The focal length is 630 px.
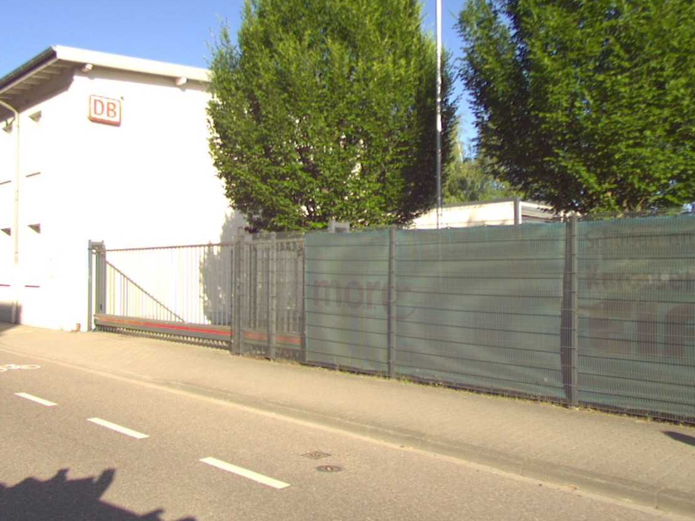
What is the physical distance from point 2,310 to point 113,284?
5.12m

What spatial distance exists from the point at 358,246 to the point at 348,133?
242 cm

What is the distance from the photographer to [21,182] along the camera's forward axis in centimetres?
1752

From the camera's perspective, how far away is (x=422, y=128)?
10.0 m

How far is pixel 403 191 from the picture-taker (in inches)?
420

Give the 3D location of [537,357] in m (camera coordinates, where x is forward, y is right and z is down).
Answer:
(7.26, 2.15, 1.08)

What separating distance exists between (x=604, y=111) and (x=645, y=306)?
204 centimetres

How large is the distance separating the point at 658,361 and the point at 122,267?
520 inches

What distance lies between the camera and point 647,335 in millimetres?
6536

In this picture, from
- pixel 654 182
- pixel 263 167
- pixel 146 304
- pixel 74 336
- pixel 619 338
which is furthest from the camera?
pixel 146 304

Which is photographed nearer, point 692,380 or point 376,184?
point 692,380

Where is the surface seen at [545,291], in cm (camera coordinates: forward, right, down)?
(722, 222, 34)

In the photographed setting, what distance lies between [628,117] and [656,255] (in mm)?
1442

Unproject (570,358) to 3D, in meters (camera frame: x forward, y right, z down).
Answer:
(7.06, 2.45, 1.05)

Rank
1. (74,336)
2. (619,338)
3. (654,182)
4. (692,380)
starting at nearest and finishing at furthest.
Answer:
(692,380), (619,338), (654,182), (74,336)

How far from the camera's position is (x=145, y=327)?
44.1 feet

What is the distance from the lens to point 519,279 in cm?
748

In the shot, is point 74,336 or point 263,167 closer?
point 263,167

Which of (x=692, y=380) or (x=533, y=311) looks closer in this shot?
(x=692, y=380)

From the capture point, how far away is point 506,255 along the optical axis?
7541mm

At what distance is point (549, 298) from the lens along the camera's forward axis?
7.20 m

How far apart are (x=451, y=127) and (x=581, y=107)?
379 centimetres

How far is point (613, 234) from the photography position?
6714 mm
